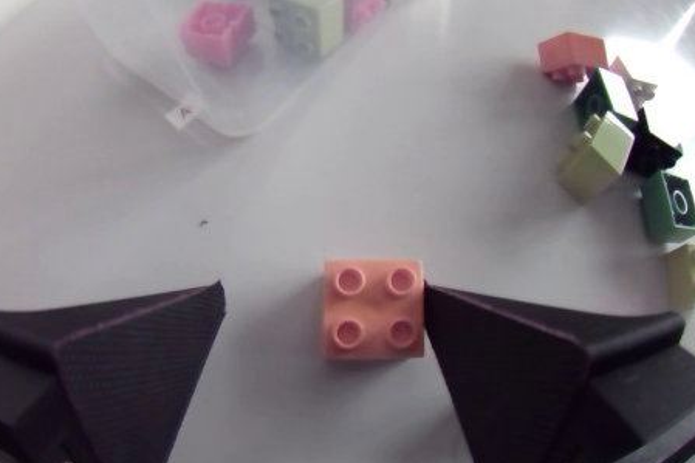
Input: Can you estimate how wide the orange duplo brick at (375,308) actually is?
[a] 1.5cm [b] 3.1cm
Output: b
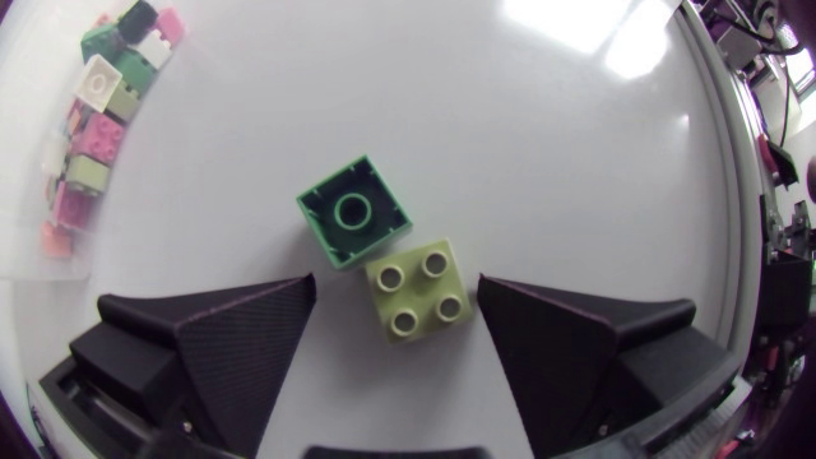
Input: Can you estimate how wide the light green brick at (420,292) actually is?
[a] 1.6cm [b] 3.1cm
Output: b
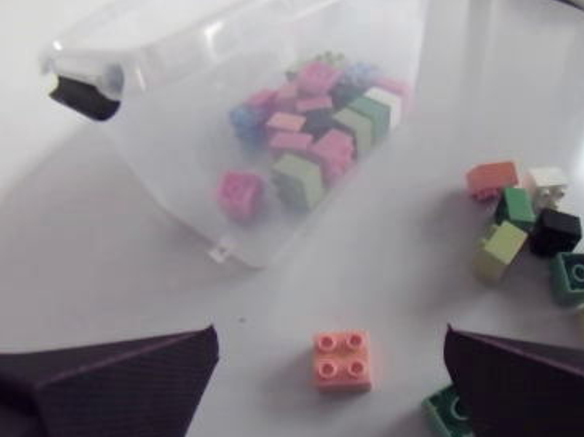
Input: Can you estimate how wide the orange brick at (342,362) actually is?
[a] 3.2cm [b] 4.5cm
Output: a
